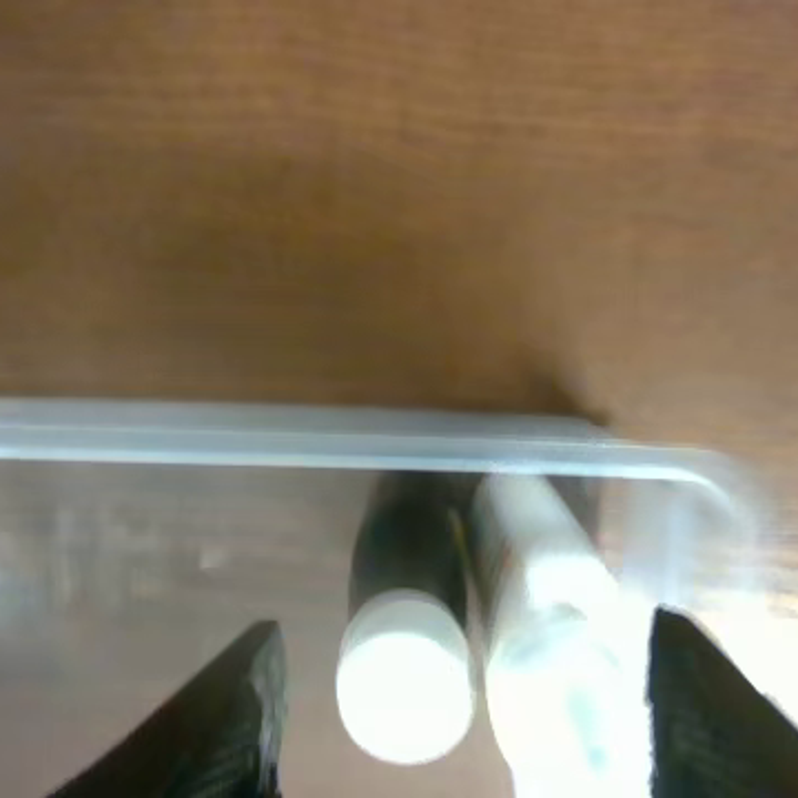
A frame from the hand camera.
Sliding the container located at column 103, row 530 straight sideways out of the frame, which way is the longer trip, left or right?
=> Right.
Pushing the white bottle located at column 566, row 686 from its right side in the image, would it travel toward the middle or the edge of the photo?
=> The middle.
